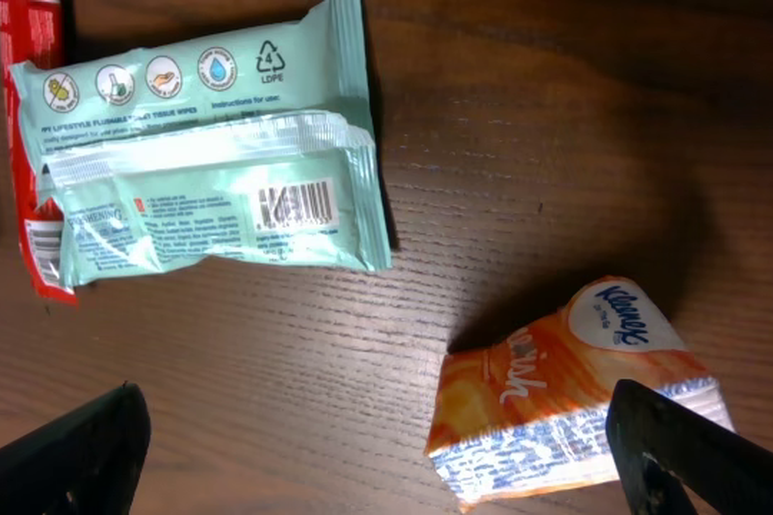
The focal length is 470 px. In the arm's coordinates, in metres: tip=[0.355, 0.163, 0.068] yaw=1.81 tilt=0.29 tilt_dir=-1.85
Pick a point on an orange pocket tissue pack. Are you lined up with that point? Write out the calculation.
Orange pocket tissue pack: at (518, 445)
Going straight down, the gripper lands at: (425, 291)
Gap right in the picture ≈ 0.033 m
Gap up in the picture ≈ -0.020 m
Picture right, in the arm's axes = (cos(yaw), sin(yaw)) = (cos(1.81), sin(1.81)) = (-0.237, 0.972)
Picture up, in the arm's axes = (-sin(yaw), cos(yaw)) = (-0.972, -0.237)
Move = gap right · picture right + gap up · picture up = 0.033 · (-0.237, 0.972) + (-0.020) · (-0.972, -0.237) = (0.012, 0.037) m
Target = tip + move = (0.355, 0.163) + (0.012, 0.037) = (0.367, 0.200) m
Distance to move = √(0.012² + 0.037²) = 0.039 m
Lined up (within 0.02 m)? 0.039 ≥ 0.02, so no
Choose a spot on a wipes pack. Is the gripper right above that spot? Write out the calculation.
Wipes pack: at (254, 188)
Going straight down, the gripper lands at: (425, 291)
Gap right in the picture ≈ -0.055 m
Gap up in the picture ≈ 0.038 m
Picture right, in the arm's axes = (cos(yaw), sin(yaw)) = (cos(1.81), sin(1.81)) = (-0.237, 0.972)
Picture up, in the arm's axes = (-sin(yaw), cos(yaw)) = (-0.972, -0.237)
Move = gap right · picture right + gap up · picture up = -0.055 · (-0.237, 0.972) + 0.038 · (-0.972, -0.237) = (-0.024, -0.062) m
Target = tip + move = (0.355, 0.163) + (-0.024, -0.062) = (0.331, 0.101) m
Distance to move = √((-0.024)² + (-0.062)²) = 0.066 m
Lined up (within 0.02 m)? 0.066 ≥ 0.02, so no
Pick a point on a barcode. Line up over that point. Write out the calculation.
Barcode: at (292, 206)
Going straight down, the gripper lands at: (425, 291)
Gap right in the picture ≈ -0.042 m
Gap up in the picture ≈ 0.032 m
Picture right, in the arm's axes = (cos(yaw), sin(yaw)) = (cos(1.81), sin(1.81)) = (-0.237, 0.972)
Picture up, in the arm's axes = (-sin(yaw), cos(yaw)) = (-0.972, -0.237)
Move = gap right · picture right + gap up · picture up = -0.042 · (-0.237, 0.972) + 0.032 · (-0.972, -0.237) = (-0.021, -0.048) m
Target = tip + move = (0.355, 0.163) + (-0.021, -0.048) = (0.334, 0.115) m
Distance to move = √((-0.021)² + (-0.048)²) = 0.052 m
Lined up to begin with (within 0.02 m)? 0.052 ≥ 0.02, so no
